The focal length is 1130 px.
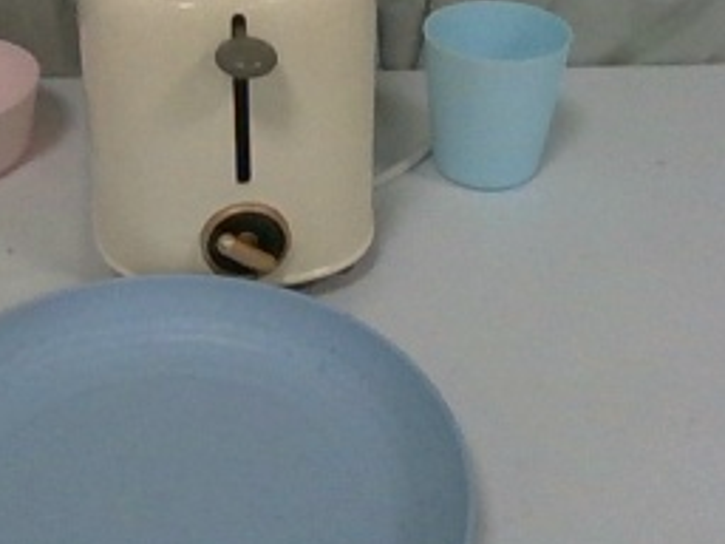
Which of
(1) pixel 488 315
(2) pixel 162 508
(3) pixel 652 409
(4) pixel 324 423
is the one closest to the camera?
(2) pixel 162 508

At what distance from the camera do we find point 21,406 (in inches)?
17.89

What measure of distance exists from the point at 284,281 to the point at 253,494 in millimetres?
118

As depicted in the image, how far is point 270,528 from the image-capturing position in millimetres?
418

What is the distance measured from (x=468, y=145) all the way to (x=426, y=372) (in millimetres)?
150

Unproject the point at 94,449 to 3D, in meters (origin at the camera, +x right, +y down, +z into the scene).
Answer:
(-0.105, 0.069, 0.442)

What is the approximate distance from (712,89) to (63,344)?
1.446 feet

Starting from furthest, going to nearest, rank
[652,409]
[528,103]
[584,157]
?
[584,157], [528,103], [652,409]

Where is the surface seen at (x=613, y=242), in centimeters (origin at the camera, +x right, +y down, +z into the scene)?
(12.3, -1.6, 58.3)

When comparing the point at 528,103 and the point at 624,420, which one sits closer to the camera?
the point at 624,420

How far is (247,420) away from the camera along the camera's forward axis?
1.509 feet

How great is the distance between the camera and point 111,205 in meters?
0.495

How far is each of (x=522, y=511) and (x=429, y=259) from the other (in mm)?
158

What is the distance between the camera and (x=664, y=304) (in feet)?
1.791

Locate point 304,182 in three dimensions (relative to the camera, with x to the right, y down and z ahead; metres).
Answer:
(-0.026, -0.039, 0.489)

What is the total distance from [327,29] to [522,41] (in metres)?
0.189

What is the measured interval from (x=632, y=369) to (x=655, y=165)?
6.88 inches

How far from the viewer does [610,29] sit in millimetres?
711

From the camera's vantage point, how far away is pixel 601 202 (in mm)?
613

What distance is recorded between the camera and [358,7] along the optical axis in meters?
0.466

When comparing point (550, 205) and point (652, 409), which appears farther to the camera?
point (550, 205)

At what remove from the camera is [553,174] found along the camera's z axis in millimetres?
631
